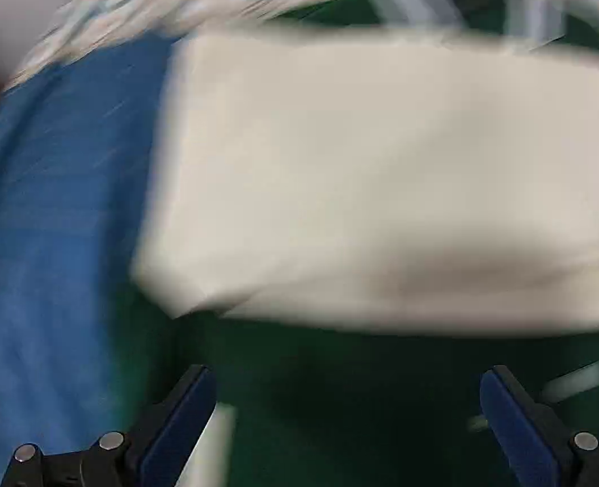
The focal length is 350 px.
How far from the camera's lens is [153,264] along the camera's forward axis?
0.222 meters

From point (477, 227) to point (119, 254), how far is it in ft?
0.787

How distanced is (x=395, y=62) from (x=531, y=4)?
0.180 metres

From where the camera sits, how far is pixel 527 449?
0.210ft

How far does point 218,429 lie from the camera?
0.184 meters

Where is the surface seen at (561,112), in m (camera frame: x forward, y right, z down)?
(0.172, 0.170, -0.092)

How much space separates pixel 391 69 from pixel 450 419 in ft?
0.717

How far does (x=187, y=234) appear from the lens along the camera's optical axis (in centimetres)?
20.4

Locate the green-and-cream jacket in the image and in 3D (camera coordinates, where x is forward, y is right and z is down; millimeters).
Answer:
(416, 179), at (181, 63, -36)

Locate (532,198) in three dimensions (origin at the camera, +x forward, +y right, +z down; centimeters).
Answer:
(16.5, 13.1, -2.8)

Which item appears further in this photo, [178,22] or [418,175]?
[178,22]

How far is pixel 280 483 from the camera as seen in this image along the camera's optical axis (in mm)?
164

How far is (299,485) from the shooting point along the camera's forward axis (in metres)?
0.161

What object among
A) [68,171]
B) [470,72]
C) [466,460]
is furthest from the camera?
[68,171]

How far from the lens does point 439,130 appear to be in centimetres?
18.8

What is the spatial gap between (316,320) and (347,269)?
3.4 centimetres

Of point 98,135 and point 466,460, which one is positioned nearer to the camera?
point 466,460

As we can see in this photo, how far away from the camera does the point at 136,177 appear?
0.843 feet
